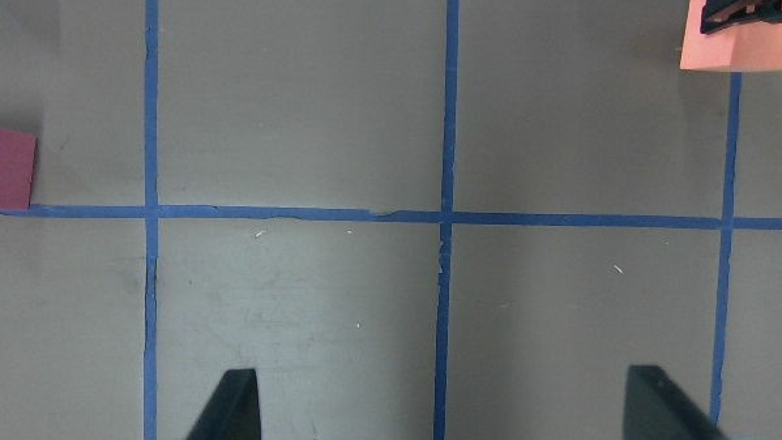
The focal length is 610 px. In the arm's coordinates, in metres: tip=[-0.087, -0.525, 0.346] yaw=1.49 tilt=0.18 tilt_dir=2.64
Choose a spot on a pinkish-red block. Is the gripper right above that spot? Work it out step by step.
Pinkish-red block: at (1, 156)
Where the gripper would land: (390, 263)
Gap right in the picture: about -0.284 m
Gap up in the picture: about 0.088 m
Picture right, in the arm's axes = (cos(yaw), sin(yaw)) = (cos(1.49), sin(1.49)) = (0.081, 0.997)
Picture up, in the arm's axes = (-sin(yaw), cos(yaw)) = (-0.997, 0.081)
Move = gap right * picture right + gap up * picture up = -0.284 * (0.081, 0.997) + 0.088 * (-0.997, 0.081) = (-0.111, -0.276) m
New position = tip + move = (-0.087, -0.525) + (-0.111, -0.276) = (-0.198, -0.801) m
Distance to move = sqrt((-0.111)^2 + (-0.276)^2) = 0.297 m
Lined up (within 0.02 m)? 0.297 >= 0.02, so no
